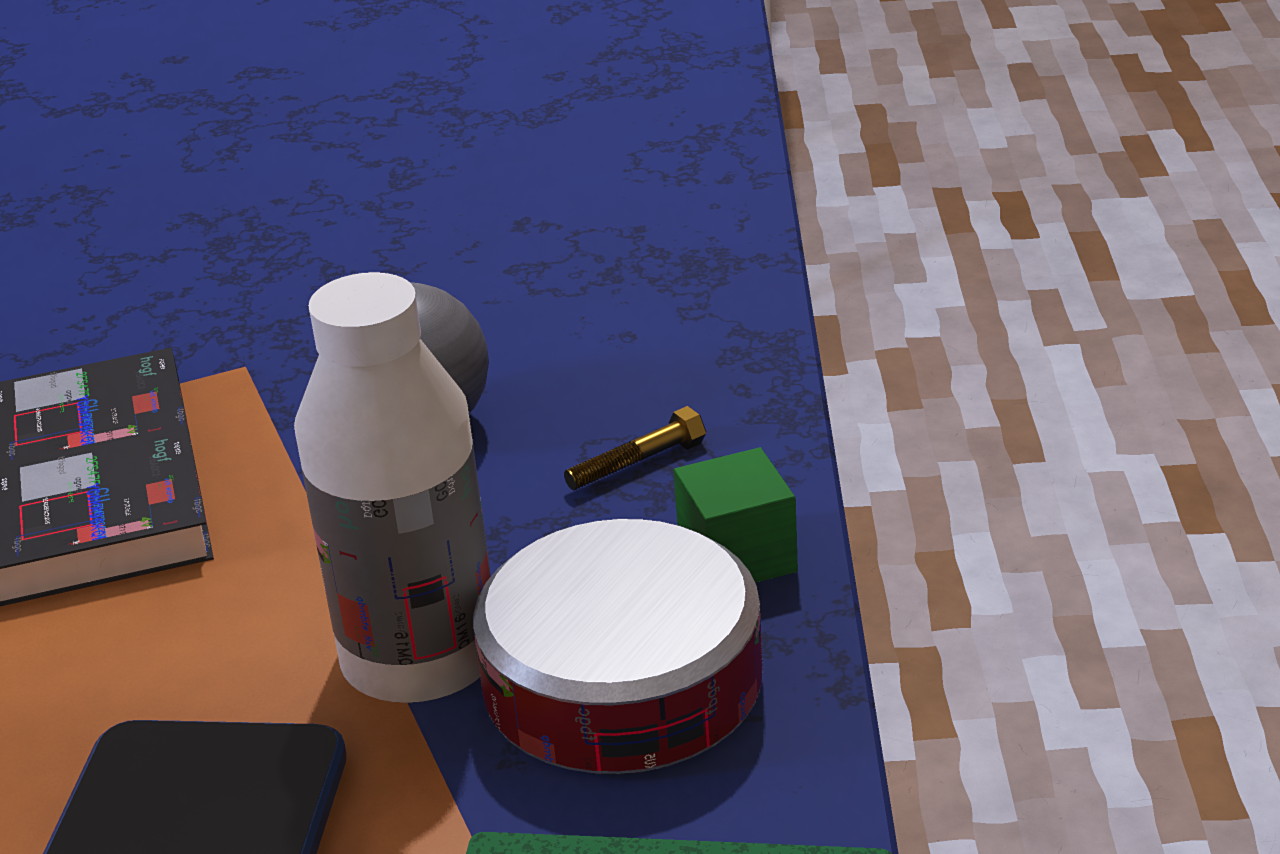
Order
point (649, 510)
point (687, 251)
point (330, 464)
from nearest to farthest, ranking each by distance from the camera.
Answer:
point (330, 464) → point (649, 510) → point (687, 251)

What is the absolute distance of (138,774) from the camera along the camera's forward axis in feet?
1.971

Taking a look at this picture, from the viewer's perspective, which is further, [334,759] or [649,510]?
[649,510]

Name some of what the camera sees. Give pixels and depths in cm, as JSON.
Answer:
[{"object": "bolt", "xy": [640, 448], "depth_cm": 72.2}, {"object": "cube", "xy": [741, 510], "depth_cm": 65.1}]

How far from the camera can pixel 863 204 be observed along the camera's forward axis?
2.556m

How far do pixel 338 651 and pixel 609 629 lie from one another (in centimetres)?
9.4

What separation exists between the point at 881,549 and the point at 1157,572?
0.256 metres

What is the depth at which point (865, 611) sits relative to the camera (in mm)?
1900

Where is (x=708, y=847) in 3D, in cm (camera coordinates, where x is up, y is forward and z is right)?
(-10.5, 51.7, 1.7)

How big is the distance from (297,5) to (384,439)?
1.921ft

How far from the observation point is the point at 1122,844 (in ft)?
5.376

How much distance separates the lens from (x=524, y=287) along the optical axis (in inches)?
33.05

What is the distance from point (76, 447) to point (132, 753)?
6.36 inches

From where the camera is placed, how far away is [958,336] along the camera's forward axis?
228.6 centimetres

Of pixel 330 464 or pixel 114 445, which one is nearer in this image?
pixel 330 464

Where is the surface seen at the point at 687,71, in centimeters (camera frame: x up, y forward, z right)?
(17.2, 100.4, 2.3)

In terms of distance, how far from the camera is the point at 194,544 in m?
0.696

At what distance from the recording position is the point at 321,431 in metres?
0.586
